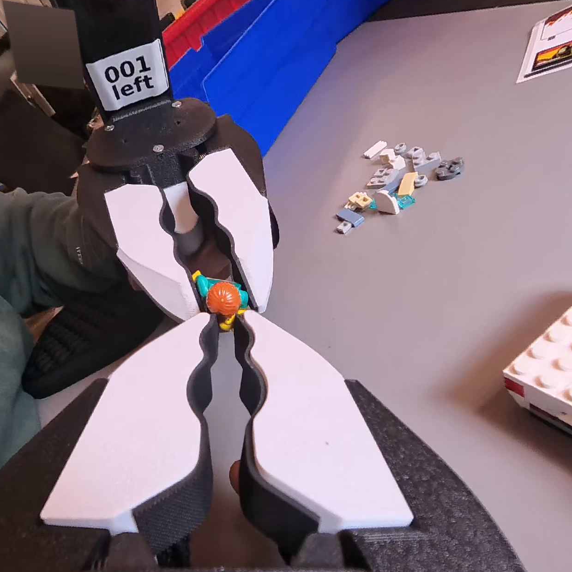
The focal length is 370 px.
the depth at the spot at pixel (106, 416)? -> 7.5 centimeters
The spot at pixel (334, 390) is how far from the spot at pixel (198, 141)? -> 15.6 centimeters
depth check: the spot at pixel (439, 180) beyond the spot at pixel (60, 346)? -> No
